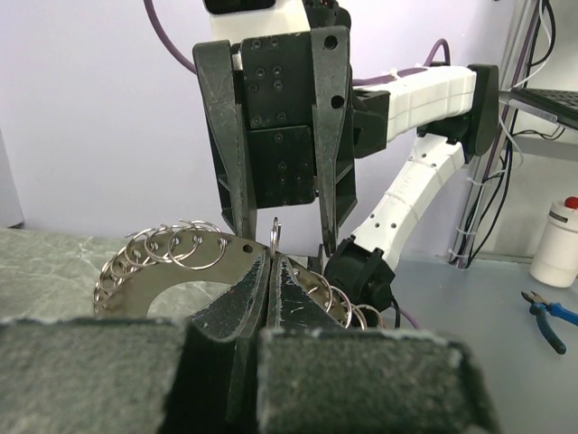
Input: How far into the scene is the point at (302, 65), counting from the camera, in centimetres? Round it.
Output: Maybe 19 cm.
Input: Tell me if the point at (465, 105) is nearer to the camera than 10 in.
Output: no
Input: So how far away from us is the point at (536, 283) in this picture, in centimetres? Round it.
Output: I'd say 71 cm.
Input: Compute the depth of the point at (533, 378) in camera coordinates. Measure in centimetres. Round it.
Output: 48 cm or so.
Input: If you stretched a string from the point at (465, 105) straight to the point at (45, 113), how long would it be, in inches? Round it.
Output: It comes to 31 in.
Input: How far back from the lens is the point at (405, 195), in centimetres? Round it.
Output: Its depth is about 48 cm.
